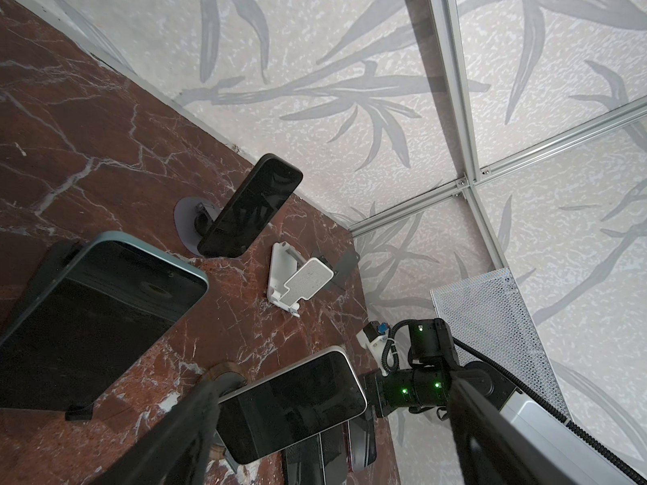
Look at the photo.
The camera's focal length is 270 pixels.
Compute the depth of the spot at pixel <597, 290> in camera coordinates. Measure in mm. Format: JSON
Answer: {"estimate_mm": 570}
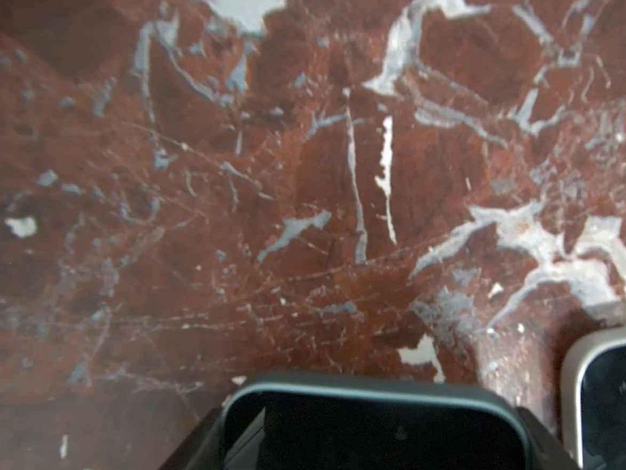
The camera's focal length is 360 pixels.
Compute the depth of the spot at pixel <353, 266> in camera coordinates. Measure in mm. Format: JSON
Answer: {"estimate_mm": 99}
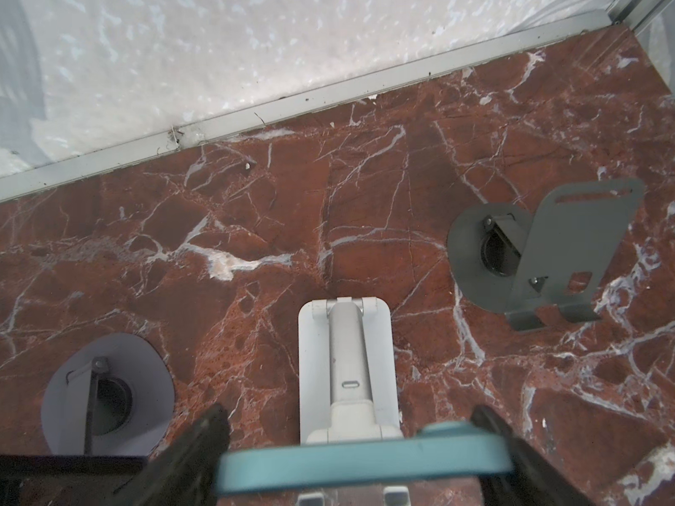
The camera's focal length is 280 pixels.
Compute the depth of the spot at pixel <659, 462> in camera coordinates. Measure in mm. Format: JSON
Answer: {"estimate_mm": 191}
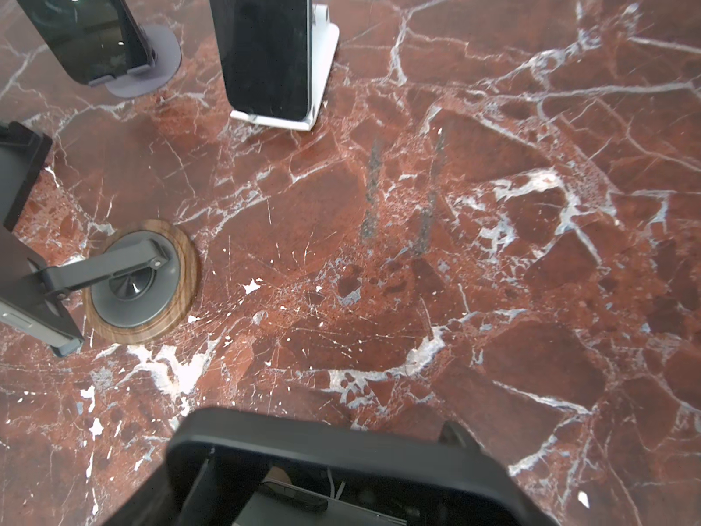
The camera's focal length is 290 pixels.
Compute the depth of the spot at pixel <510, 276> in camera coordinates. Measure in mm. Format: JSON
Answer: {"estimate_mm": 223}
